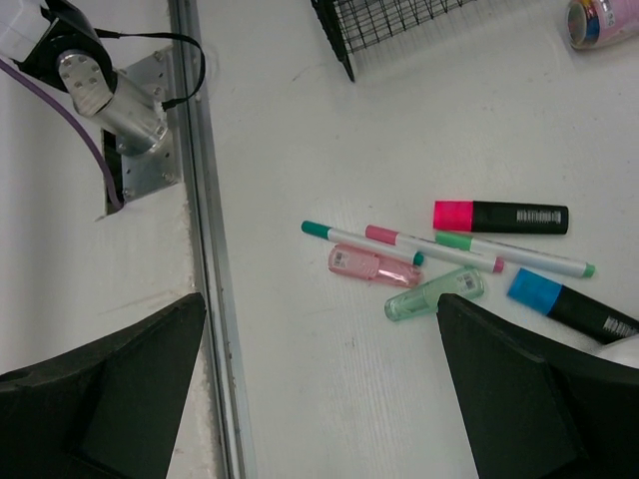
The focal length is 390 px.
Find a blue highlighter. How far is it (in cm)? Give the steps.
Position in the image: (569, 304)
Edges: (567, 324), (581, 294)
Span in pixels = √((581 − 567)² + (324 − 294)²) = 33 px
Actual span ≈ 2.5 cm
Distance = focal length × actual span / span in pixels = 390 × 2.5 / 33 = 29.5 cm
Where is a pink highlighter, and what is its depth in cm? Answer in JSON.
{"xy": [499, 216], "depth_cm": 32.2}
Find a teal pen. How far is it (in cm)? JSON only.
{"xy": [359, 242], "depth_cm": 36.6}
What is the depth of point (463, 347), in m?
0.12
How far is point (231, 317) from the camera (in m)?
0.40
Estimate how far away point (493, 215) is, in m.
0.32
